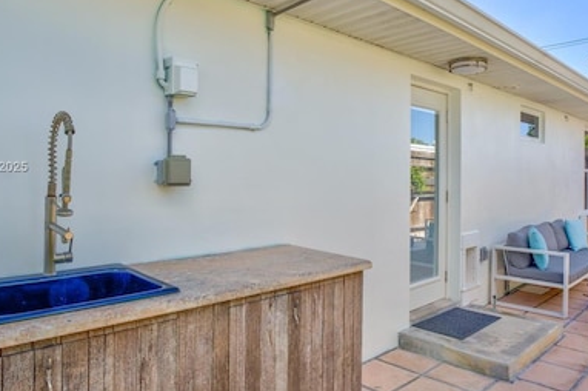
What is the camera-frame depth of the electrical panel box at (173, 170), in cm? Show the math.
Edges: (156, 170), (191, 170)
Actual size across the view ≈ 17.4 cm
Size in pixels = 191 - 156 = 35 px
Focal length ≈ 450 px
Depth = focal length * actual size / size in pixels = 450 * 17.4 / 35 = 223.7 cm
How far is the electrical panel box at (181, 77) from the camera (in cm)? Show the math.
Edges: (175, 57), (175, 96)
Actual size across the view ≈ 20.0 cm
Size in pixels = 96 - 57 = 39 px
Depth = focal length * actual size / size in pixels = 450 * 20.0 / 39 = 230.8 cm
